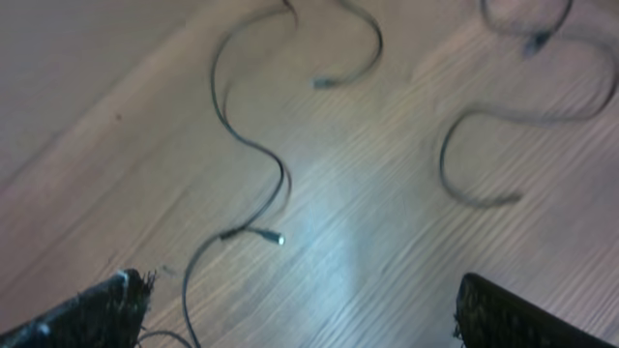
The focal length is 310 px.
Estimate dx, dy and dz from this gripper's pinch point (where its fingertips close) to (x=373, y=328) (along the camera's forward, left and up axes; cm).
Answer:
(30.0, -8.5, -16.2)

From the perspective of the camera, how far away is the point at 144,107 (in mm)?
541

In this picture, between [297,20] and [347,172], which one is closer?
[347,172]

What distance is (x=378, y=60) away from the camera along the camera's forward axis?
1.583 feet

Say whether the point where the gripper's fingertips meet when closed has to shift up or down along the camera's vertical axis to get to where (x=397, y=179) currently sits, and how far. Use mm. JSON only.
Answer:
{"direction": "up", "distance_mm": 26}

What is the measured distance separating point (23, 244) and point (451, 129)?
0.703 m

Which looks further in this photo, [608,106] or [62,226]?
[62,226]

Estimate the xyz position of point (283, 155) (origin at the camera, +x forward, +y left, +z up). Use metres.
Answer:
(0.472, 0.034, 0.026)

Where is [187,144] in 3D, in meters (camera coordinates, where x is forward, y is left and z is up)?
(0.508, 0.194, 0.045)

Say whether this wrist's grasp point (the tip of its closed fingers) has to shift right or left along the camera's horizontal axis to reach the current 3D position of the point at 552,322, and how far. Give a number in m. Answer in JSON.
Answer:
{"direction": "right", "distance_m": 0.051}

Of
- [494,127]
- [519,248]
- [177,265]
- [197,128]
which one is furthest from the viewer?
[197,128]

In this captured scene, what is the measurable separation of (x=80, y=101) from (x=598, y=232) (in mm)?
794

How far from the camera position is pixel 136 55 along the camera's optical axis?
1.828 feet

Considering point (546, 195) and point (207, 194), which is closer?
point (546, 195)

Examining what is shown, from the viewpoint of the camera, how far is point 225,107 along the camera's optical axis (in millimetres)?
511

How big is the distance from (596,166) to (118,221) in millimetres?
680

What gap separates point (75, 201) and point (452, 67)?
2.090ft

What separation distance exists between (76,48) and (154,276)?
0.375 meters

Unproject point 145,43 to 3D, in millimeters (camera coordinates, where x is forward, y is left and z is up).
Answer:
(553, 286, 230)

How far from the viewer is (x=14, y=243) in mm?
523

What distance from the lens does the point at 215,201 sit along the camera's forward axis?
47.4 centimetres

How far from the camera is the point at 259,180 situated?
47.0 centimetres

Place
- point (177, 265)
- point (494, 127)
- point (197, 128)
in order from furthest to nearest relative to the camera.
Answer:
point (197, 128) > point (177, 265) > point (494, 127)

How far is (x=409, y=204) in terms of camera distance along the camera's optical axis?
0.423 meters

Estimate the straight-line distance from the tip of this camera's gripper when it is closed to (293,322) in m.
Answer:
0.358

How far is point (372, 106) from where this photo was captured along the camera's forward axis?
18.35 inches

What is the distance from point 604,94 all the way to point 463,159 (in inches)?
7.99
